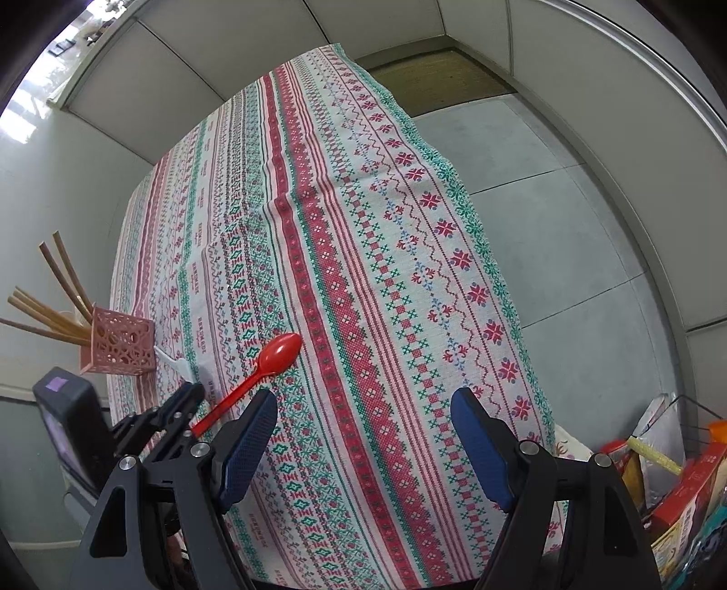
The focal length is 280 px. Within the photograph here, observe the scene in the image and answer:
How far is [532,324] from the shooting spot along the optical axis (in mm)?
456

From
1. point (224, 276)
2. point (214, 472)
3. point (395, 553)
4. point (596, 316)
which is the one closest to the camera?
point (214, 472)

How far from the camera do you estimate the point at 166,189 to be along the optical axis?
0.387 metres

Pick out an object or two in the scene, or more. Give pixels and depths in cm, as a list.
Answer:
- grey tiled floor (568, 227): 45.1 cm

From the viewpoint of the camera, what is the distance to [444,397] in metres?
0.184

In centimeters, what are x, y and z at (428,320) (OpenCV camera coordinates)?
(4.5, 0.1, 19.7)

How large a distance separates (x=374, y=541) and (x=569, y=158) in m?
0.813

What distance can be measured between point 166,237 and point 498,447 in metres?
0.476

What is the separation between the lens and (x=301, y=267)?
9.39 inches

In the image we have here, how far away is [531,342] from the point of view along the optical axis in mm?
450

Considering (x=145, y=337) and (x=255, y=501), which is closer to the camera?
(x=255, y=501)

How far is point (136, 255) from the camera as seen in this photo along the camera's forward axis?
0.378m

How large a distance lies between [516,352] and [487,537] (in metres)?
0.147

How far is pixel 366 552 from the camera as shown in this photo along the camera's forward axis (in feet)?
0.576

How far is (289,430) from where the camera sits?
0.217 metres

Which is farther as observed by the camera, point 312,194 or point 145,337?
point 145,337

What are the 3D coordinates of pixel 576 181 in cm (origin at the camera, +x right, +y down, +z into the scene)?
(49.2, -32.1, 45.4)

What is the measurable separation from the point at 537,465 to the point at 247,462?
8.7cm
